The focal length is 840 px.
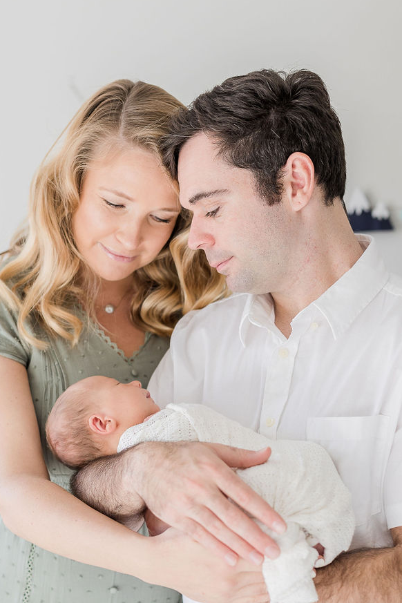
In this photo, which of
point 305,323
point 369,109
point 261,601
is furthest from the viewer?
point 369,109

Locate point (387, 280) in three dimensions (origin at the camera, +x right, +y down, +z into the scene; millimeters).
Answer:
(277, -31, 1261)

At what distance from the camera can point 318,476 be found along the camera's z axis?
3.56 ft

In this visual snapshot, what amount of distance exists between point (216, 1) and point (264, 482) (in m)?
1.58

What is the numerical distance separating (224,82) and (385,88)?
36.9 inches

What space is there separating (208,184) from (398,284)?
1.04ft

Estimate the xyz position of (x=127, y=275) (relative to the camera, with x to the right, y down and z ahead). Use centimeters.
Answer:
(-14, -5, 156)

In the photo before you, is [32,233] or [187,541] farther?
[32,233]

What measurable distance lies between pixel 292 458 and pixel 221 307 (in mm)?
412

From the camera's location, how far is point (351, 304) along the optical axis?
1225mm

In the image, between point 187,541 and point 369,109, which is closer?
point 187,541

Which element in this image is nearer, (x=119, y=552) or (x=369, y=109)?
(x=119, y=552)

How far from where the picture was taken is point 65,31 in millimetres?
2495

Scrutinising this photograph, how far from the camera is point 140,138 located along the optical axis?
4.60 ft

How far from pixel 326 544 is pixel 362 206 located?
3.99 ft

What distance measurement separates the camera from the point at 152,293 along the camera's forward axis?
5.27 ft

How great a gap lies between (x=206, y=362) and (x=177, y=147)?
35 cm

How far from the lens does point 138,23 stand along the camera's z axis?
239cm

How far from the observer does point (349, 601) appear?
40.8 inches

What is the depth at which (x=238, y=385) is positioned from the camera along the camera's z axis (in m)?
1.33

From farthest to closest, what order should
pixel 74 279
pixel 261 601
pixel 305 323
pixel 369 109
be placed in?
pixel 369 109, pixel 74 279, pixel 305 323, pixel 261 601

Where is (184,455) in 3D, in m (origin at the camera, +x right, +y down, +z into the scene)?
(-0.02, 0.20, 1.08)

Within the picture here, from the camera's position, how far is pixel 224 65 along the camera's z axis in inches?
90.2
